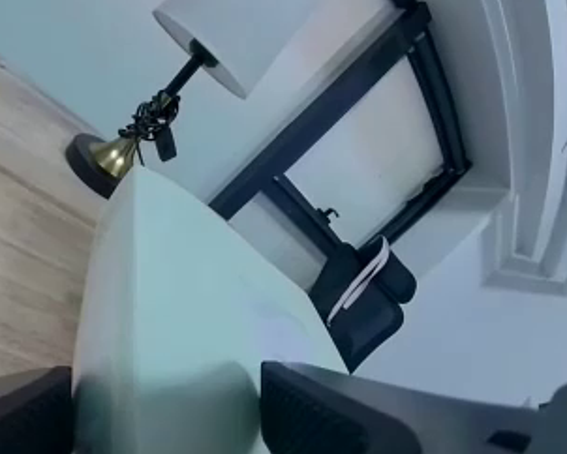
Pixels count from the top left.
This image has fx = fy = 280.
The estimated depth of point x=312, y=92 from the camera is 990 mm.
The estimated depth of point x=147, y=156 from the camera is 822 mm.
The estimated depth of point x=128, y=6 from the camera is 571 mm.
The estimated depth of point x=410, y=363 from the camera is 1870 mm.
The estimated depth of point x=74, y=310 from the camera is 157 mm.
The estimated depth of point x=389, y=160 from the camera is 1318 mm.
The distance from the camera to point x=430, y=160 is 1453 mm.
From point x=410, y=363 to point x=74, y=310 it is 2155 mm.
